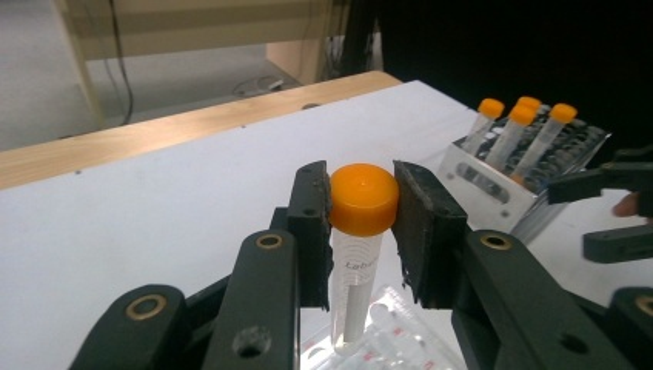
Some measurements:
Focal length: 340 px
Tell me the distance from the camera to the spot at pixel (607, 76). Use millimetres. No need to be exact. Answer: About 828 millimeters from the camera.
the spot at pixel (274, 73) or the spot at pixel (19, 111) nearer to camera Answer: Going with the spot at pixel (19, 111).
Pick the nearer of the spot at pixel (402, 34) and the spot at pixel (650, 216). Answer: That's the spot at pixel (650, 216).
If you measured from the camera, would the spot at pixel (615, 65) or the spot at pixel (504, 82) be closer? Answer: Closer: the spot at pixel (615, 65)
